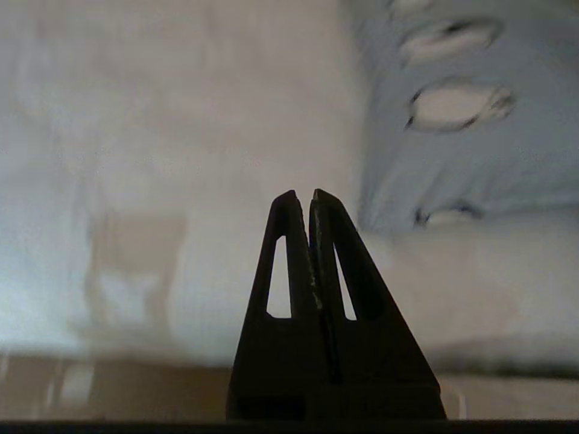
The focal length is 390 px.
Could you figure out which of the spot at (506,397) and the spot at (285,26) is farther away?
Of the pair the spot at (506,397) and the spot at (285,26), the one farther out is the spot at (285,26).
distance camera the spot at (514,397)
Along the camera's viewing axis, the spot at (514,397) is 19.0 inches out.
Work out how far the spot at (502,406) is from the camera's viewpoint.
Relative to the camera, the spot at (502,406) sits at a depth of 18.8 inches.
